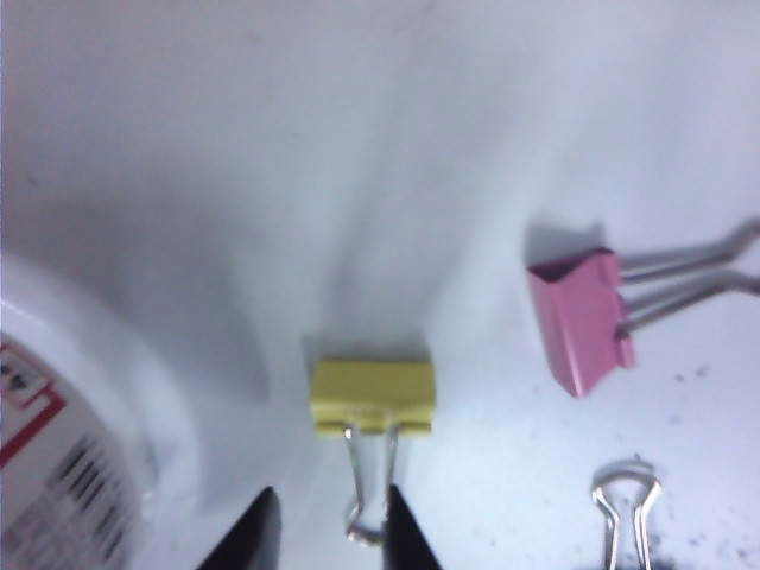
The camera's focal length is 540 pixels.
[request] Which way does the yellow clip at (373, 397) slide in the picture if it's pulled away from the pink clip at (578, 303), left or right?
[reply] left
[request] Which word wrongly describes where the yellow clip at (373, 397) is relative to the pink clip at (578, 303), right or left?
[reply] right
